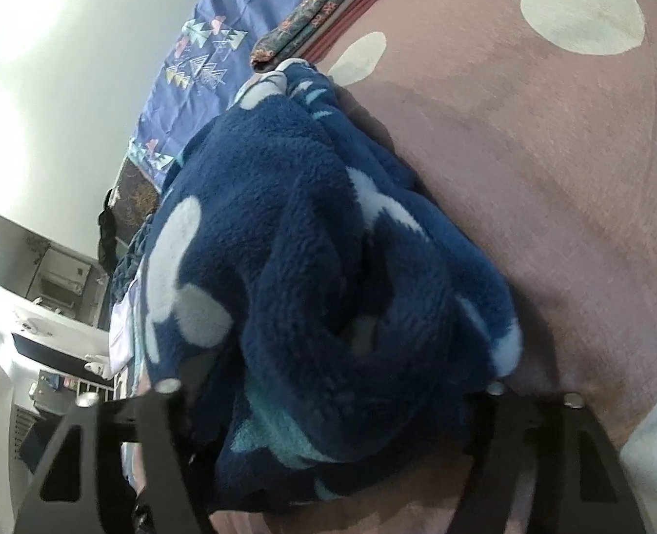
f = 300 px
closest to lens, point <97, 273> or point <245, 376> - point <245, 376>
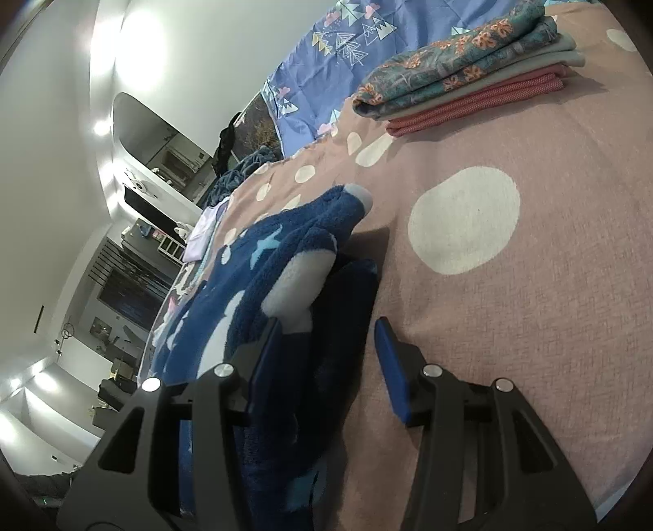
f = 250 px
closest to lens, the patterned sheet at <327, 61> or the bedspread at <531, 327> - the bedspread
